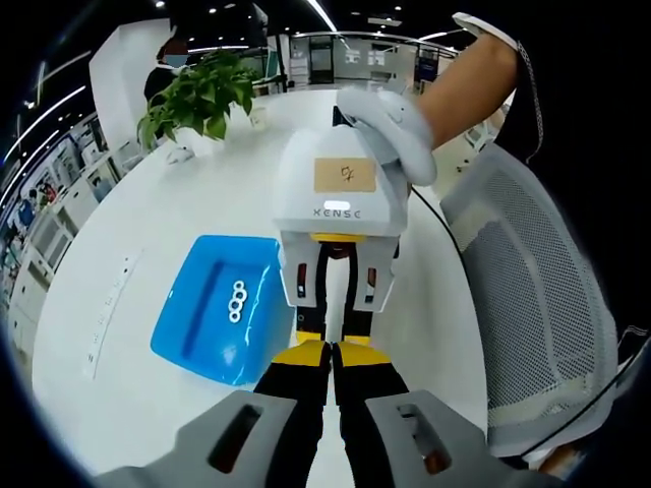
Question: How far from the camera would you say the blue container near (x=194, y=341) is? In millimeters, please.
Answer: 208 millimetres.

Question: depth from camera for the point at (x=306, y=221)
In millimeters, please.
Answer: 87 millimetres.

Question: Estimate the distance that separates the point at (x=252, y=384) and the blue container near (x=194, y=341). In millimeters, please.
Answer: 93 millimetres.

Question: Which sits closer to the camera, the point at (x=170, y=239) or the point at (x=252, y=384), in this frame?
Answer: The point at (x=252, y=384).

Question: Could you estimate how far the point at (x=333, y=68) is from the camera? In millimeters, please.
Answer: 4399 millimetres.

